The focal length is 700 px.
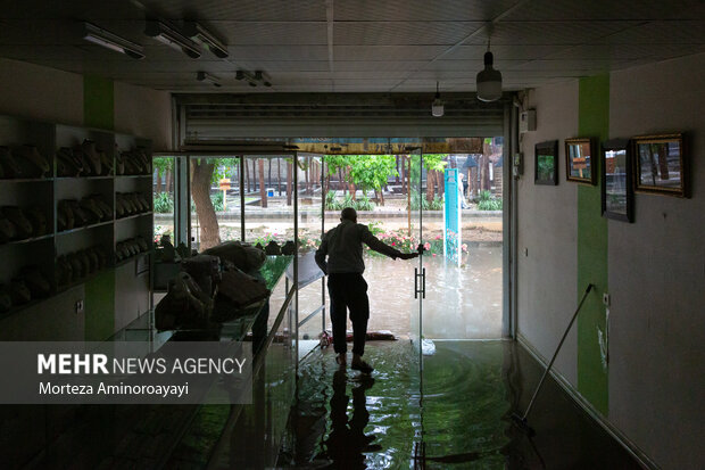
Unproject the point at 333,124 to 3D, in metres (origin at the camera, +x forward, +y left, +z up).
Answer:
(7.79, 0.21, 1.23)

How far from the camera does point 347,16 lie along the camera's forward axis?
10.6 feet

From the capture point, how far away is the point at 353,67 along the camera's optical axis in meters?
5.11

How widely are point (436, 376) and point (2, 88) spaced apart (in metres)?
4.34

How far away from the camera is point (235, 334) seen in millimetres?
2904

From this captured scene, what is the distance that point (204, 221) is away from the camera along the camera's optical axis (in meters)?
6.67

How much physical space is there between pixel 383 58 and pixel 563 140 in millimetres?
2269

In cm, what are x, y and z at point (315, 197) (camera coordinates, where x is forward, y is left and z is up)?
(722, 38, 39)

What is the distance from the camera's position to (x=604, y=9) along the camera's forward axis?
3072 mm

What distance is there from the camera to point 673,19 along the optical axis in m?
3.22

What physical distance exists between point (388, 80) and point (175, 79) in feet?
5.79

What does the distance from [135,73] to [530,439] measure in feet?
13.1

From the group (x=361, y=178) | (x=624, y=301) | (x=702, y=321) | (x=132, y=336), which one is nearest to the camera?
(x=132, y=336)

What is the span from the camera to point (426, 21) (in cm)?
335

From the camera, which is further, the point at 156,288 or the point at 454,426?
the point at 156,288

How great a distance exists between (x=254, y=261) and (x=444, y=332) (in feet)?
13.6

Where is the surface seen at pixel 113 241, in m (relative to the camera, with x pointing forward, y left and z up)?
(5.57, 1.90, -0.05)

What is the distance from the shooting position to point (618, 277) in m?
4.95

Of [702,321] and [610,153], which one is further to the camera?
[610,153]

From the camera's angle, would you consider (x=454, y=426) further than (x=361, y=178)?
No

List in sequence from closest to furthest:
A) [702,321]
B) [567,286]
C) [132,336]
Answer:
[132,336]
[702,321]
[567,286]

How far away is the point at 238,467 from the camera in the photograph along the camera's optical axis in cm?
223

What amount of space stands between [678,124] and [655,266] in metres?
0.88
